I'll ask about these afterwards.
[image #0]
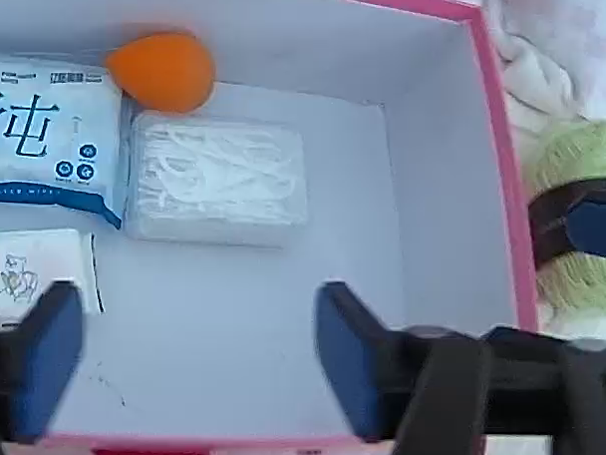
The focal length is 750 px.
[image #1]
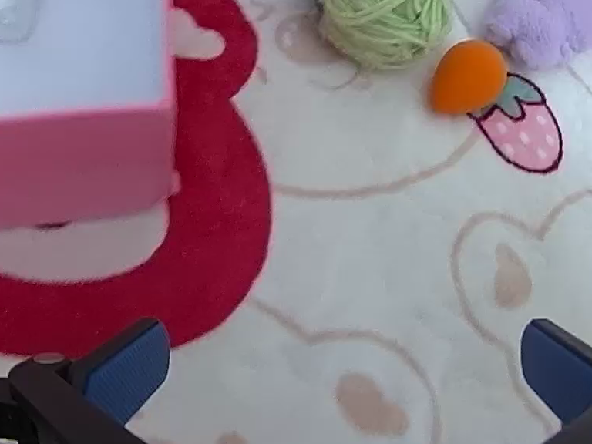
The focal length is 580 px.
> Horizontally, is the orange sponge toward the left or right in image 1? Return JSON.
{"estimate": "right"}
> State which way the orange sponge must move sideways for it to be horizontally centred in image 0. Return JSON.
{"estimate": "right"}
